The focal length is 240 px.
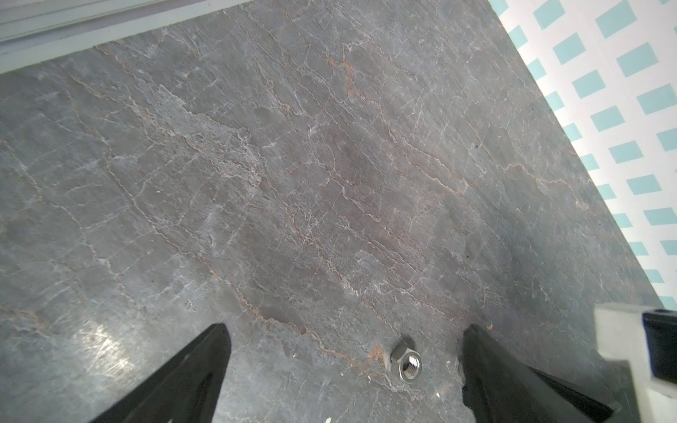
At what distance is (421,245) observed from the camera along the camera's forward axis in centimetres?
24.0

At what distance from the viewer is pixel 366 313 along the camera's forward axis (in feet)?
0.674

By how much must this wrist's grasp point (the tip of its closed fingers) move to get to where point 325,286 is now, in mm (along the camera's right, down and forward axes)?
(-13, 12, 100)

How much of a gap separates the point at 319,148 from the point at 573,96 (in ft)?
1.472

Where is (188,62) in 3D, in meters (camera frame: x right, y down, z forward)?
(-0.120, -0.105, 0.185)

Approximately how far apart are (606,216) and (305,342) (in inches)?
20.51

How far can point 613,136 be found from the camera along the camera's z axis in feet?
1.236

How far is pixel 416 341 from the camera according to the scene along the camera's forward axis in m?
0.219

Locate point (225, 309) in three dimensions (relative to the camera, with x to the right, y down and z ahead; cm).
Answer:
(-8.1, 6.8, 16.6)

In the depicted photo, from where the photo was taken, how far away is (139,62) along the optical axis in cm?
17.2

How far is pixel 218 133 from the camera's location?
18.4 centimetres

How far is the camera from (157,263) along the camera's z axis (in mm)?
156

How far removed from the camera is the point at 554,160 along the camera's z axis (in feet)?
1.189

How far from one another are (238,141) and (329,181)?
81 millimetres

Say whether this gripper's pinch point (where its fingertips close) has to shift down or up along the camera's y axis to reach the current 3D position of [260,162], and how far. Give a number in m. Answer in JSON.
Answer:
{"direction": "up", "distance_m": 0.084}

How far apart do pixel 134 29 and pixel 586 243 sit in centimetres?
58.0

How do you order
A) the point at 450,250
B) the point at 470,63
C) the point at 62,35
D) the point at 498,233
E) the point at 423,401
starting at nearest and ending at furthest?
1. the point at 62,35
2. the point at 423,401
3. the point at 450,250
4. the point at 498,233
5. the point at 470,63

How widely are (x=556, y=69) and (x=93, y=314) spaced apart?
611 millimetres

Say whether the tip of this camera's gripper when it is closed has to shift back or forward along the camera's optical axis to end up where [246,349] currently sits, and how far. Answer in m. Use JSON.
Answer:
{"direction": "forward", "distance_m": 0.071}

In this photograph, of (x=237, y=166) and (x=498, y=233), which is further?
(x=498, y=233)

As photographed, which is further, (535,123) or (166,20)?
(535,123)

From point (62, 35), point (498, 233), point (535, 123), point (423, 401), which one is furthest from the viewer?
point (535, 123)

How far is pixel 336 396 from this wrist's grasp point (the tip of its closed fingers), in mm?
125

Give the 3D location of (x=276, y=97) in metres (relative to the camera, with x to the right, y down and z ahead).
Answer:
(-0.057, -0.089, 0.208)

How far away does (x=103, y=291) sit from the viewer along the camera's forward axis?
0.143 metres

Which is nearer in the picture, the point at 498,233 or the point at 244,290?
the point at 244,290

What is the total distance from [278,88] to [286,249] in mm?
132
